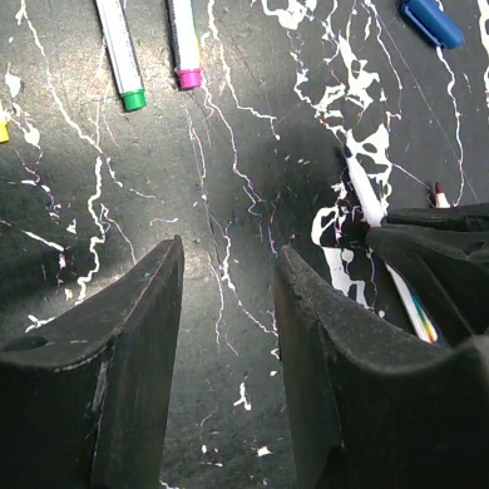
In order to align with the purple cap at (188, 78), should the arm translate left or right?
My answer: left.

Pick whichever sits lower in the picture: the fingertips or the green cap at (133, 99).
The fingertips are lower in the picture.

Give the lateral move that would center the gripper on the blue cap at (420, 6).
My estimate is 10.0cm right.

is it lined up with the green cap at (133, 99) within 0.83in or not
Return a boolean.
False

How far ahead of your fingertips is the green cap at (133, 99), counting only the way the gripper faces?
8.2cm forward.

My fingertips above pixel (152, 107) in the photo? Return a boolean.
False.

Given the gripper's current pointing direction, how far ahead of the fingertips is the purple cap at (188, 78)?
The purple cap at (188, 78) is 9.6cm ahead.

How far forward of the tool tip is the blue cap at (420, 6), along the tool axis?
Approximately 16.0cm.

